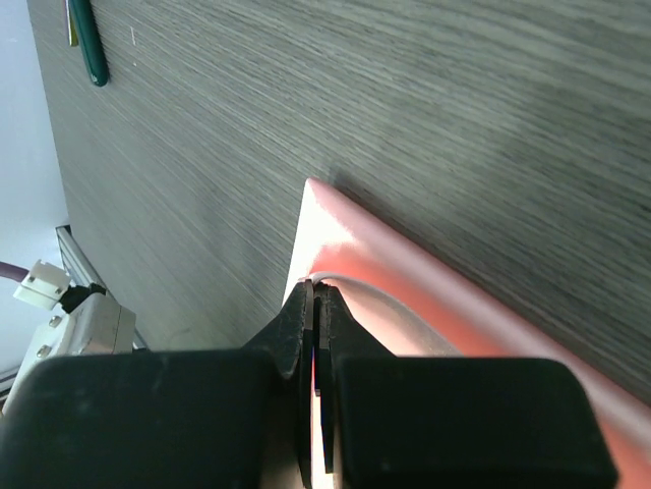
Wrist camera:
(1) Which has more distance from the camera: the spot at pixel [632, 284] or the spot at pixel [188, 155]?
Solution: the spot at pixel [188, 155]
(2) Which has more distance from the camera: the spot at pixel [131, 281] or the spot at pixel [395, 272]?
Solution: the spot at pixel [131, 281]
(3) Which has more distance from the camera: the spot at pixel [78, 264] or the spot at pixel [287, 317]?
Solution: the spot at pixel [78, 264]
